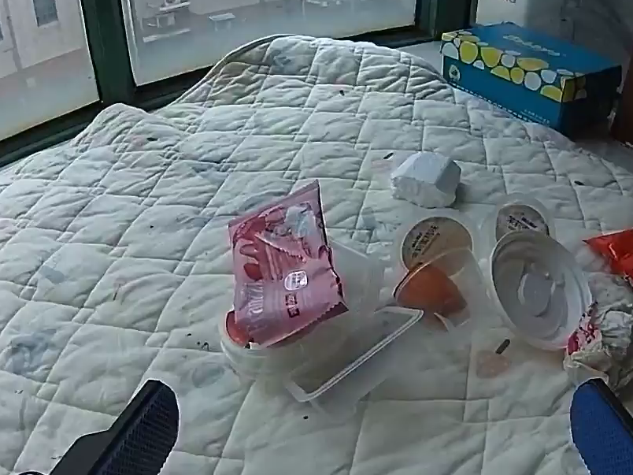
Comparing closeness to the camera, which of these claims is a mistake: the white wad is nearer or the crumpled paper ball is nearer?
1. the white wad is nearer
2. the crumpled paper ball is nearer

1

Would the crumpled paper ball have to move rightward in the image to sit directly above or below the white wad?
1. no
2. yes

1

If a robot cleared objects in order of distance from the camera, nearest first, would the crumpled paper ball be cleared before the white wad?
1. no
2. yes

2

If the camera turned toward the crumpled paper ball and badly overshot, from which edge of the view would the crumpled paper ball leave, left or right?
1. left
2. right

1

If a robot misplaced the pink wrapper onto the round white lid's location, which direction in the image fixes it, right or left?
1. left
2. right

1

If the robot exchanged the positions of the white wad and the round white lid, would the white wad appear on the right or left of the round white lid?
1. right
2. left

1

